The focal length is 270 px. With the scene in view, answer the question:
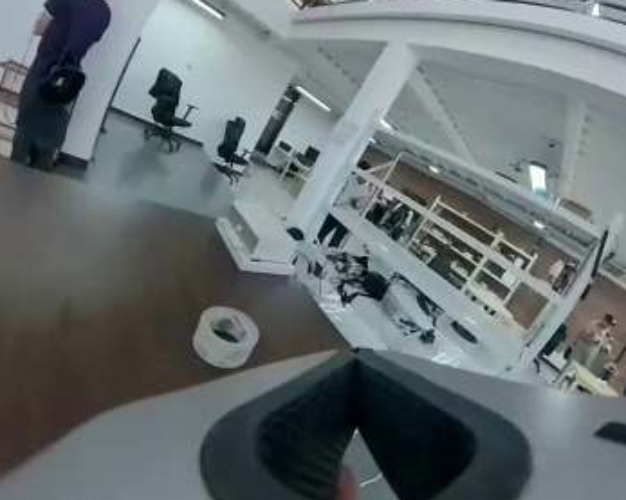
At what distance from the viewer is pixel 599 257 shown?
962 mm

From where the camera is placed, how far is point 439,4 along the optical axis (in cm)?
160.6

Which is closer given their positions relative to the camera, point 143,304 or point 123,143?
point 143,304

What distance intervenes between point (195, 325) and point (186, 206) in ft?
8.722

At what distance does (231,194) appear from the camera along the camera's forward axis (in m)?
4.004

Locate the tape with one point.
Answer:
(226, 334)

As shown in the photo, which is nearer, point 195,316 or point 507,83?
point 195,316

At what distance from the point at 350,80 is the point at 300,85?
1241 mm

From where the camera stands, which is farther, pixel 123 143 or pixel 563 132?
pixel 123 143

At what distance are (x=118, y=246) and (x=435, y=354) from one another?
1883 millimetres

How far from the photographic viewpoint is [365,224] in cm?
253.3

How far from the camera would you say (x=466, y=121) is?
11.295 feet

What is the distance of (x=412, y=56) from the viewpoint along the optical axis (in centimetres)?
206.2

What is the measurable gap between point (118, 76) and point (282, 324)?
8.422ft

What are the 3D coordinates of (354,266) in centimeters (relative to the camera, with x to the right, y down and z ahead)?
(36.2, 14.6, 237.3)

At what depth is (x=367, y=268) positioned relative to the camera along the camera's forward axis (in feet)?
8.075

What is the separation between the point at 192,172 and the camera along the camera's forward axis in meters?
3.778

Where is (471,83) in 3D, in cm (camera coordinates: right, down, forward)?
(179.2, -188.8, 243.1)
